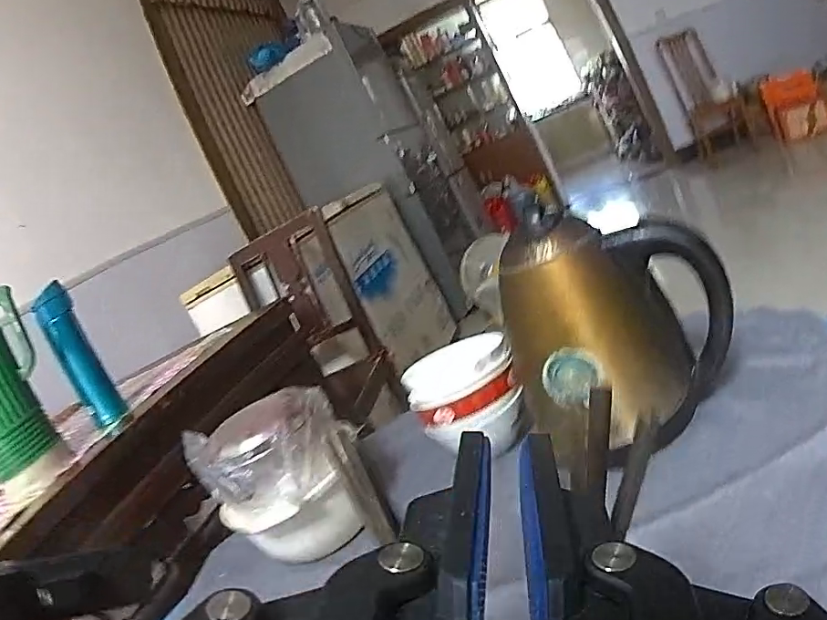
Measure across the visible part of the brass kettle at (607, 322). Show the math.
True size ≈ 19.8 cm
Opposite edges: (511, 342), (732, 298)
Size in the image = √((732 - 511)² + (342 - 298)²) = 225 px
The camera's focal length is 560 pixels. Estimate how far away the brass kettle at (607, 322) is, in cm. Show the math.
Distance from the camera = focal length × true size / size in the image = 560 × 19.8 / 225 = 49.3 cm
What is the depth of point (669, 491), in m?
0.424
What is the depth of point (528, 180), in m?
4.544
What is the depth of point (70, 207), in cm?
158.8
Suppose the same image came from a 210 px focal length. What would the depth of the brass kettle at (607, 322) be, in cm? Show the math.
Distance from the camera = focal length × true size / size in the image = 210 × 19.8 / 225 = 18.5 cm
